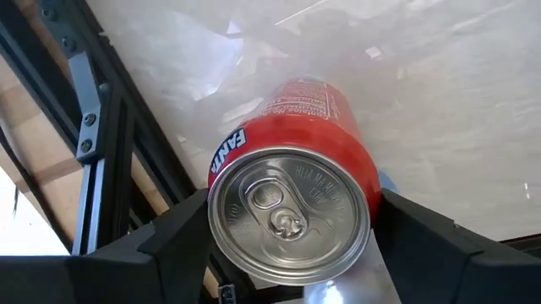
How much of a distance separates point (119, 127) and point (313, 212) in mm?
150

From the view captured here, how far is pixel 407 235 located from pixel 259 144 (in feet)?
0.171

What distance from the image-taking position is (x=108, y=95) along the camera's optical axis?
175 mm

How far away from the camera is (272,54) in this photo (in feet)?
0.612

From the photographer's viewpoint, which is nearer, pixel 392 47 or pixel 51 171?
pixel 392 47

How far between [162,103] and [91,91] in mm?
52

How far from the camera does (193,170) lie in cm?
23.3

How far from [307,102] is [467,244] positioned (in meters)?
0.068

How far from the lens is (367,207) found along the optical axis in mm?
82

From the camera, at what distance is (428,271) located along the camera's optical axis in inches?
2.86

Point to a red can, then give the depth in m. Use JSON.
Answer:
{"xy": [291, 214], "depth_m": 0.087}

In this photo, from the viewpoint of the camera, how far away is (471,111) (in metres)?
0.180

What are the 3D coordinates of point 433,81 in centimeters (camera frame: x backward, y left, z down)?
(-17.7, -10.4, -4.7)

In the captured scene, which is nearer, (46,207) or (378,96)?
(378,96)

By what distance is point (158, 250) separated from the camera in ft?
0.204

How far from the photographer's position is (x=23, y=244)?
0.302 m

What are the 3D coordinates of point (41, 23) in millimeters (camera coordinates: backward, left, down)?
(-194, 165, -94)
